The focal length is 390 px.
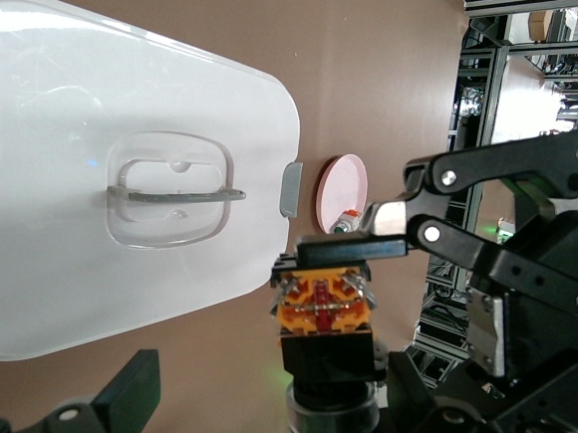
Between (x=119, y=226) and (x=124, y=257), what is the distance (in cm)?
2.6

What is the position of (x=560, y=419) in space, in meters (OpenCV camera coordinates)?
(0.115, 0.086, 0.157)

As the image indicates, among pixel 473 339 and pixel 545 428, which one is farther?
pixel 473 339

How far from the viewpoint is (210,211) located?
1.206 ft

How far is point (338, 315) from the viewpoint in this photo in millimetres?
164

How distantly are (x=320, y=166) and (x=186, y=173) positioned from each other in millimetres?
452

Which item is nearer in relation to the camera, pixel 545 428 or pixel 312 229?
pixel 545 428

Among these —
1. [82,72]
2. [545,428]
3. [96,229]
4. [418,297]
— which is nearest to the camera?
[545,428]

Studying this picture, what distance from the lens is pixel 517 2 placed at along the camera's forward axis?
45.67 inches

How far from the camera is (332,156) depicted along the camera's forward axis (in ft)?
2.581

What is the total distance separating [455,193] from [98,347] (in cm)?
45.8

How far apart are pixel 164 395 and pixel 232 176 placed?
1.236 ft

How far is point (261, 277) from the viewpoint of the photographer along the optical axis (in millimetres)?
444

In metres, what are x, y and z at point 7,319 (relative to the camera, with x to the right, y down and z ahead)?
(-0.181, 0.066, 0.249)

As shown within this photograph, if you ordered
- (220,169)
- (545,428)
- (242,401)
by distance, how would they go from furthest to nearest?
(242,401) → (220,169) → (545,428)

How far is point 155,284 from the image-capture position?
13.20 inches

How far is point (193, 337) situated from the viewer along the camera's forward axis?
0.587 meters

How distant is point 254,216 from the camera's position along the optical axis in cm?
41.5

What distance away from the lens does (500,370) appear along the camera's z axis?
16.5 centimetres

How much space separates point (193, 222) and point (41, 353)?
152mm

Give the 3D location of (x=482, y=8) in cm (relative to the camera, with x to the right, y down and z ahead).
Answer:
(60.9, -65.4, 120.5)

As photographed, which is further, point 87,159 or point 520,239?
point 87,159

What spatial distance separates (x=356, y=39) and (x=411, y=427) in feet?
2.569
